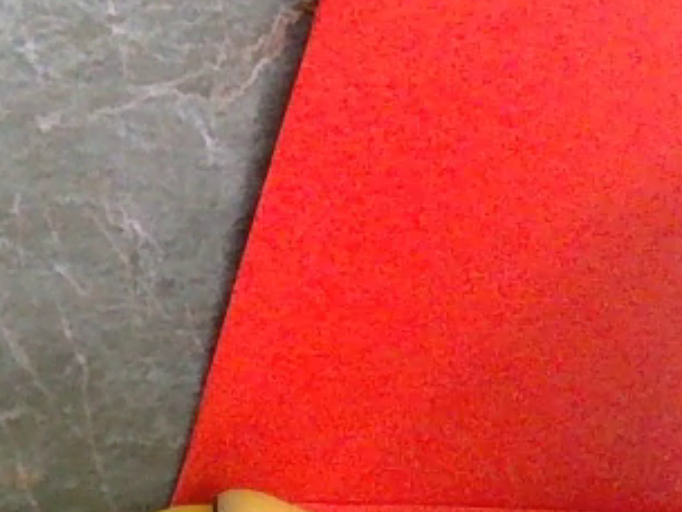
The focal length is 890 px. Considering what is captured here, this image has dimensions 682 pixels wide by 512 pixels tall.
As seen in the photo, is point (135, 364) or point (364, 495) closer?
point (135, 364)

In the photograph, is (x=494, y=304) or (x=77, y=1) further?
(x=494, y=304)

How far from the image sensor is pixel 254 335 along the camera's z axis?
3.60 inches

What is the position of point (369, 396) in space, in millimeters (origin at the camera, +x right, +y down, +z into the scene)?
(3, 16, 103)

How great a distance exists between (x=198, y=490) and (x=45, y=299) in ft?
0.088

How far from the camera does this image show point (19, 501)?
0.261 ft

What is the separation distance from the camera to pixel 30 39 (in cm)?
7.4

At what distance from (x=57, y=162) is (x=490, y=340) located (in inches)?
2.37

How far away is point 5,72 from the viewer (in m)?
0.073

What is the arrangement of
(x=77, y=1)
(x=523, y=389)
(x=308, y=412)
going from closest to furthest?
(x=77, y=1), (x=308, y=412), (x=523, y=389)

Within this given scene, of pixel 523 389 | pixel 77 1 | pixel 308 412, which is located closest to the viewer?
pixel 77 1

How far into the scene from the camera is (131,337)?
0.277 ft

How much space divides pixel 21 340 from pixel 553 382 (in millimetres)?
74

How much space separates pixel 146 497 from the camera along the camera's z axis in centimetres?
8.8

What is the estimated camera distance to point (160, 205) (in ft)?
0.277

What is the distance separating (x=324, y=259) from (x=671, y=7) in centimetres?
6.6

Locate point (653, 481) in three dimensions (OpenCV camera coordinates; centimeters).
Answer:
(4.8, 3.5, 14.5)

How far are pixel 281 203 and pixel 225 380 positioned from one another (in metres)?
0.019

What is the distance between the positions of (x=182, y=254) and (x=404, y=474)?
0.041 m

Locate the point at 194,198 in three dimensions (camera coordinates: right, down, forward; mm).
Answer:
(-15, -6, 87)

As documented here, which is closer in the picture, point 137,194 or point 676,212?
point 137,194

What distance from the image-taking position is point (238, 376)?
0.091 m

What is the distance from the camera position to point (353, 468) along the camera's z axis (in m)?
0.103
